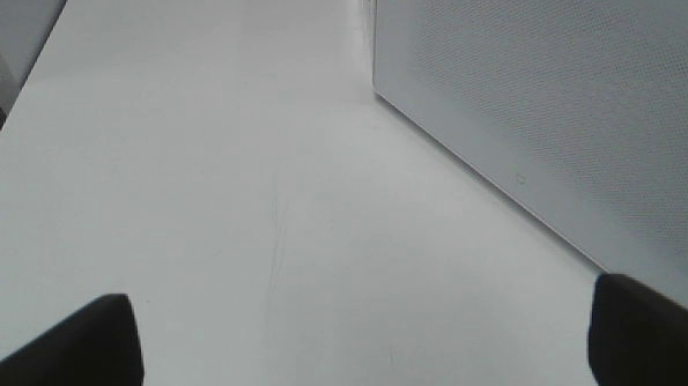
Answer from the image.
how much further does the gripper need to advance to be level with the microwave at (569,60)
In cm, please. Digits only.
24.8
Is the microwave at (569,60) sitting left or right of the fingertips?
right
